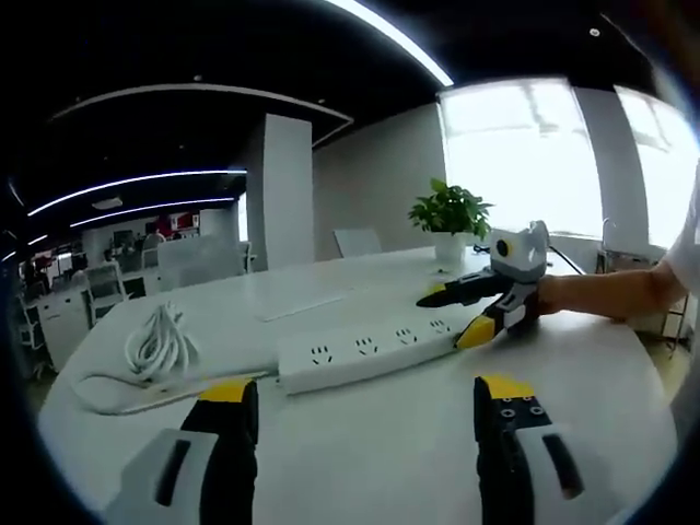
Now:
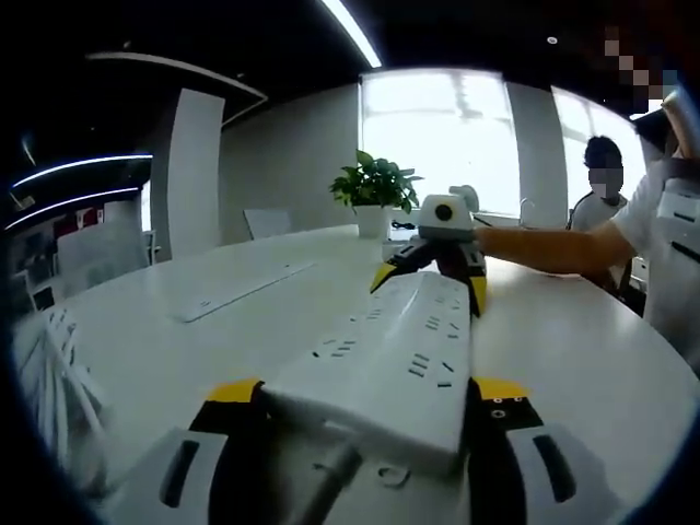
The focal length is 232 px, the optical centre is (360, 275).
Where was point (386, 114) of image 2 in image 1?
[468, 133]
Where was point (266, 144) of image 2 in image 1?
[357, 164]
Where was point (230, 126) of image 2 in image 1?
[320, 146]
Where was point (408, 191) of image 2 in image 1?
[479, 218]
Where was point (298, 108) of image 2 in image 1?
[383, 129]
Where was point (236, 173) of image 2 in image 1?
[330, 190]
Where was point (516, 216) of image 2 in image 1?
[599, 237]
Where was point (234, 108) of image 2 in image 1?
[322, 131]
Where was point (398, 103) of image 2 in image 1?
[477, 120]
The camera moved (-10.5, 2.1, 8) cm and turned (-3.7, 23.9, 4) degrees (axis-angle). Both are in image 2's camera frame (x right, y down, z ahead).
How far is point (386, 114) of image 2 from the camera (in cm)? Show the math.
Match in image 1: (468, 133)
Lens distortion: too large to triangulate
Estimated depth: about 212.7 cm
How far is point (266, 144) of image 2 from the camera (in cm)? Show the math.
Match in image 1: (357, 164)
Lens distortion: too large to triangulate
Estimated depth: about 254.1 cm
